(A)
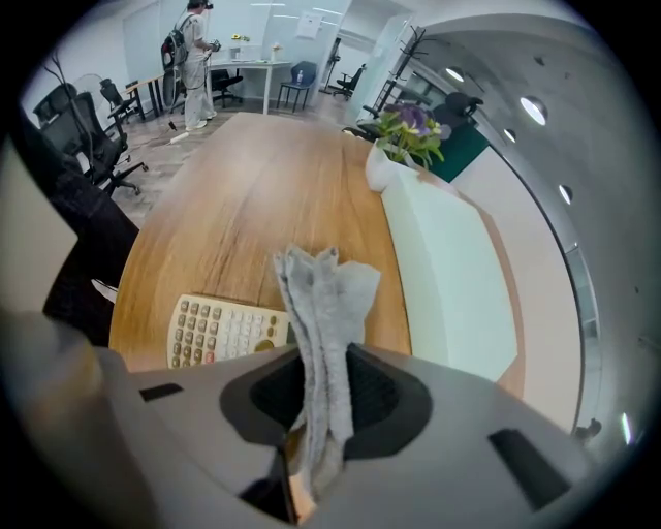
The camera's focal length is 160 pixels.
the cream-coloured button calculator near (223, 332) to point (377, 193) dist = 29 cm.
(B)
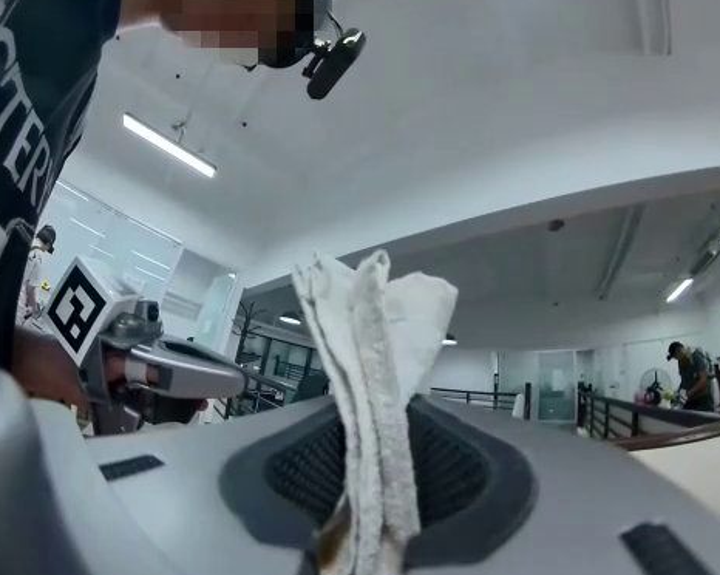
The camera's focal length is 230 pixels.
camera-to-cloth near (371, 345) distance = 10 cm.
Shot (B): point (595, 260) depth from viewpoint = 282 cm.
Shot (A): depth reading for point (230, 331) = 12 cm.
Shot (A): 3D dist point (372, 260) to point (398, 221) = 7 cm.
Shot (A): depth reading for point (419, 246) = 17 cm.
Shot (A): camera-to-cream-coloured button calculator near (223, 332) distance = 11 cm.
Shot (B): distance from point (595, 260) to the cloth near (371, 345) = 485 cm.
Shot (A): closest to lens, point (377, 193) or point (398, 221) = Point (398, 221).
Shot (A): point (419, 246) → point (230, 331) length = 22 cm.
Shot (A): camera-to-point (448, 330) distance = 13 cm.
